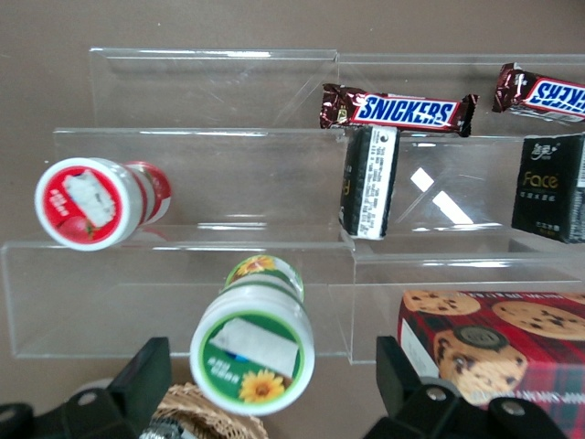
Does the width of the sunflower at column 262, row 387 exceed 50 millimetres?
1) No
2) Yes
1) No
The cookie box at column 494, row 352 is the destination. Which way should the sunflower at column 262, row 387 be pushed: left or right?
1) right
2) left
1) right
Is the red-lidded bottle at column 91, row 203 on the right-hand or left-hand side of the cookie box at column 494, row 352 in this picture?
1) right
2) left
2) left
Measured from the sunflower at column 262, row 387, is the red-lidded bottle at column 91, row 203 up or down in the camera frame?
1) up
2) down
1) up
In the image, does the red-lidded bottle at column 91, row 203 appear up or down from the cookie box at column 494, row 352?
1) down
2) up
2) up
